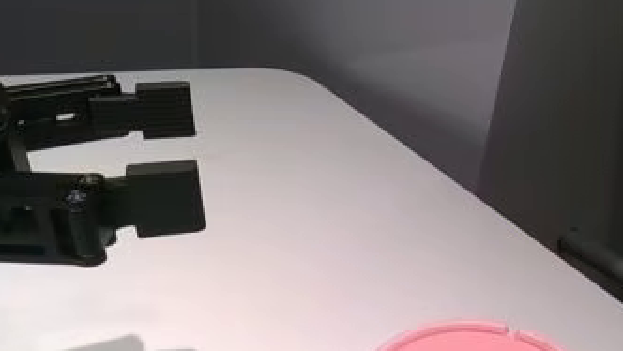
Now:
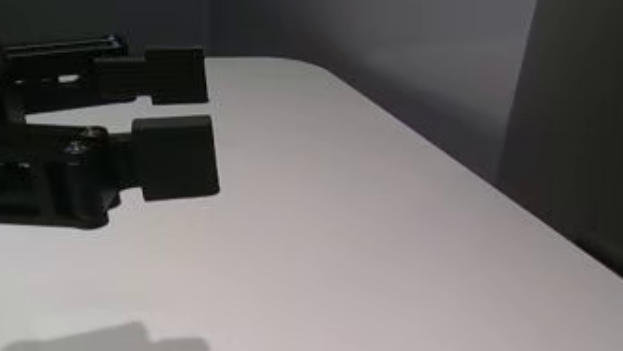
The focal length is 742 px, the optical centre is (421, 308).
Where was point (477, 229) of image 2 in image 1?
[457, 238]
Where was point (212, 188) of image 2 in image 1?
[199, 225]
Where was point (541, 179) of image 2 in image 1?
[522, 183]
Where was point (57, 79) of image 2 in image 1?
[55, 118]
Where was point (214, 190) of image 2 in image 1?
[201, 227]
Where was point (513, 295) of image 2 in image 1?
[490, 302]
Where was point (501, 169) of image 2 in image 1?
[483, 176]
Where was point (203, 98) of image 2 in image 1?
[191, 131]
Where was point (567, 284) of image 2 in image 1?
[543, 290]
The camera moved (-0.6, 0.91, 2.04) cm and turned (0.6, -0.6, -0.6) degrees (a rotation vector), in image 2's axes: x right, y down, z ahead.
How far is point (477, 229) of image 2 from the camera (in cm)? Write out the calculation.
In image 1: (457, 238)
Lens distortion: small
With the camera's turn undone = (457, 238) rotated by (-0.6, 0.6, 0.6) degrees = (465, 246)
Disparity in y = 246 - 229 = 17 px
Pixels from centre = 246 - 308 = -62 px
Depth = (focal length * move down - pixels from centre * move ahead) / disparity = (742 * 0.91 - (-62) * 2.04) / 17 = (675.22 - (-126.48)) / 17 = 801.7 / 17 = 47.2 cm
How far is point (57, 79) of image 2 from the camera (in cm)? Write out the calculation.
In image 1: (55, 118)
Lens distortion: small
With the camera's turn undone = (55, 118) rotated by (-0.6, 0.6, 0.6) degrees = (68, 123)
Disparity in y = 123 - 79 = 44 px
Pixels from centre = 123 - 308 = -185 px
Depth = (focal length * move down - pixels from centre * move ahead) / disparity = (742 * 0.91 - (-185) * 2.04) / 44 = (675.22 - (-377.4)) / 44 = 1052.62 / 44 = 23.9 cm
